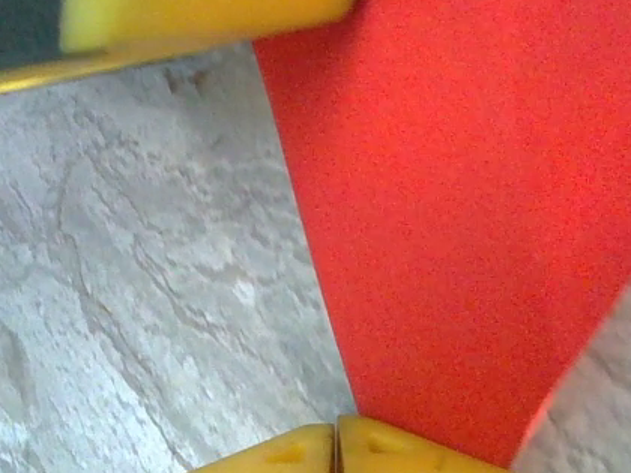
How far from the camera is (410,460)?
0.076 m

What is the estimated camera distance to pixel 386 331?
0.286 feet

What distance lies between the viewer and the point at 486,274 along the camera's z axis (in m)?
0.076

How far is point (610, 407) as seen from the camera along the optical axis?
0.230 feet

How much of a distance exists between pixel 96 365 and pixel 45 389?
0.028 meters

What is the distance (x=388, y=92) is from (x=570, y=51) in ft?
0.078

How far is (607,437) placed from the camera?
0.232ft

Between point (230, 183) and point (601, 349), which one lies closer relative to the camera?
point (601, 349)

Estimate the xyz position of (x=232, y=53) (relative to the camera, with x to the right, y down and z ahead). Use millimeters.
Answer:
(-14, -31, 99)

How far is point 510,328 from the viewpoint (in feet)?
0.247

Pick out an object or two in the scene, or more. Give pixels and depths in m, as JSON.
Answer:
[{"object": "table", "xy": [60, 242], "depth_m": 0.141}]

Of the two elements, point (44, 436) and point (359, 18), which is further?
point (44, 436)

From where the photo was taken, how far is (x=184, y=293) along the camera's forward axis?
116 mm

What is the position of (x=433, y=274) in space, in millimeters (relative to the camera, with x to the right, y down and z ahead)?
(16, 5, 80)

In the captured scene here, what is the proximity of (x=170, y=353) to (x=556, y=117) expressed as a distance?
0.088 metres

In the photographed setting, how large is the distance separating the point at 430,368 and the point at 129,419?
0.080 meters

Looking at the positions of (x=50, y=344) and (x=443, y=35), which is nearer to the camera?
(x=443, y=35)

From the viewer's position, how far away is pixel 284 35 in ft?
0.292
